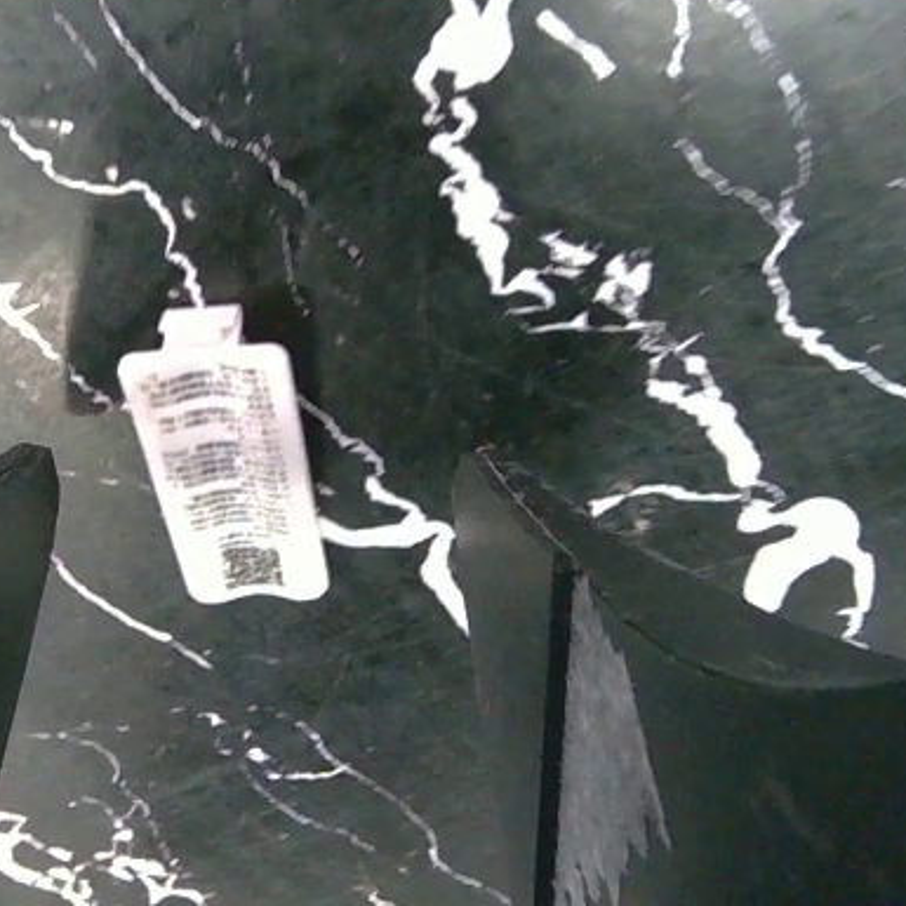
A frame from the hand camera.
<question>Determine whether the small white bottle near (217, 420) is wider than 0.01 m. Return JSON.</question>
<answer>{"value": true}</answer>
